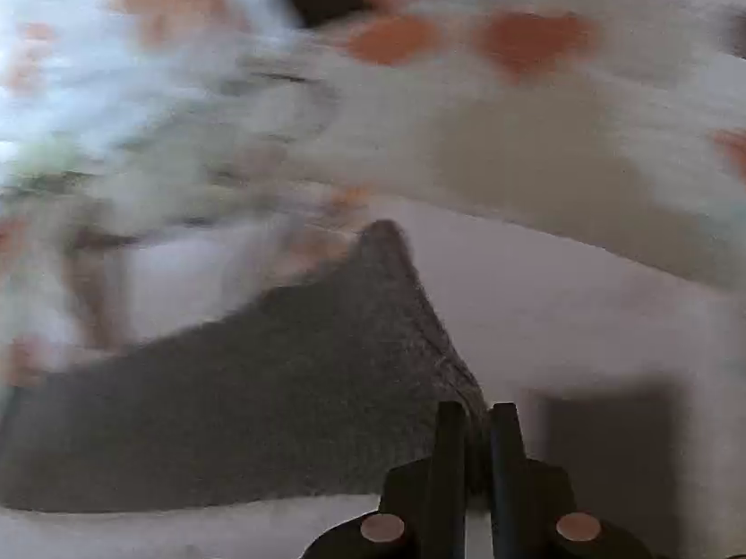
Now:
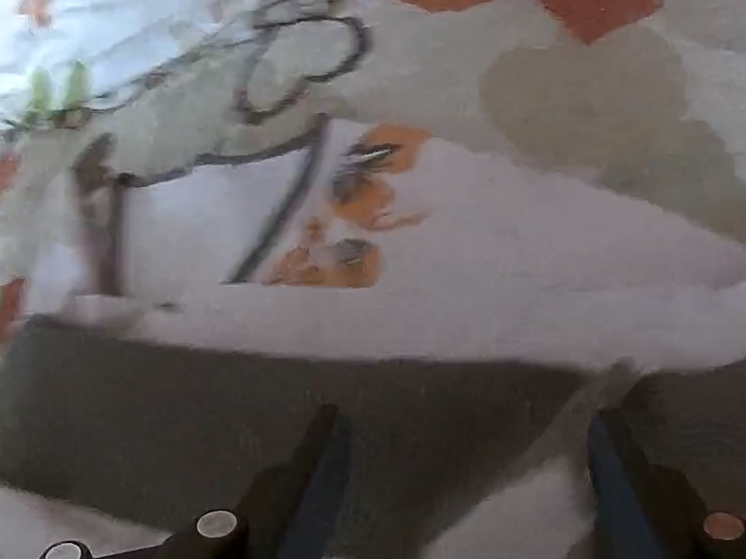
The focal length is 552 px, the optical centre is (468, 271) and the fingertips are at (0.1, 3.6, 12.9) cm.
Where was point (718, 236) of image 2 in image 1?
[635, 264]
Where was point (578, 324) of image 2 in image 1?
[497, 356]
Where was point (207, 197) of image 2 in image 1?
[189, 257]
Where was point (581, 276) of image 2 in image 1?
[511, 313]
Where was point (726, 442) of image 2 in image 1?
[637, 457]
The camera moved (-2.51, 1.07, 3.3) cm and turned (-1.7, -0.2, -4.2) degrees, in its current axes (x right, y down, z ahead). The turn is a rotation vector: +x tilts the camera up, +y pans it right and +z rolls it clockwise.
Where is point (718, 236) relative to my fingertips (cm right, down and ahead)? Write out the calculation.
In image 1: (635, 264)
Lens distortion: too large to triangulate
Depth ≈ 22.3 cm
Right of the camera ≈ 10.9 cm
Down from the camera ≈ -1.5 cm
Offset = (right, down, depth) - fingertips = (10.9, -1.5, 22.3) - (0.1, 3.6, 12.9) = (10.8, -5.1, 9.4) cm
Would the fingertips close on that exact spot? no
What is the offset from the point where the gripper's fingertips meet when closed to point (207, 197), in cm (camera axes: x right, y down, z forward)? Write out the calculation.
In image 1: (189, 257)
Lens distortion: too large to triangulate
Depth ≈ 28.3 cm
Right of the camera ≈ -14.6 cm
Down from the camera ≈ -4.2 cm
Offset = (right, down, depth) - fingertips = (-14.6, -4.2, 28.3) - (0.1, 3.6, 12.9) = (-14.7, -7.8, 15.4) cm
Would the fingertips close on that exact spot? no
